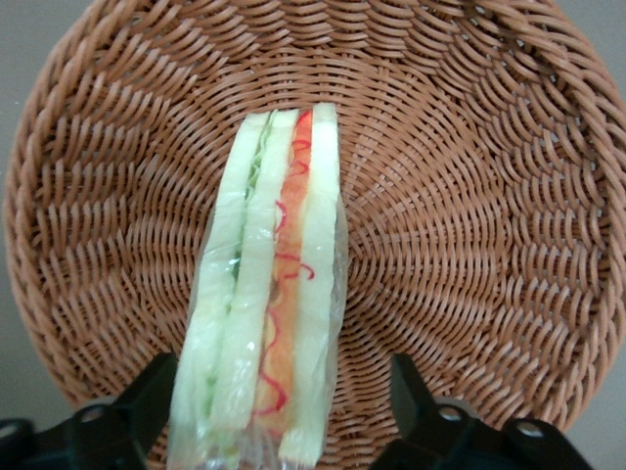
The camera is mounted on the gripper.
* **Camera frame vertical offset sign from the gripper axis for the basket seen at [469, 196]:** up
* **horizontal and vertical TCP correction for the sandwich seen at [275, 295]:** 0 cm to the left; 4 cm up
* **the basket seen at [469, 196] horizontal offset from tool tip:** 10 cm to the right
* **the basket seen at [469, 196] along-axis offset from the jaw tips:** 6 cm
* **the sandwich seen at [275, 295] camera depth:** 13 cm
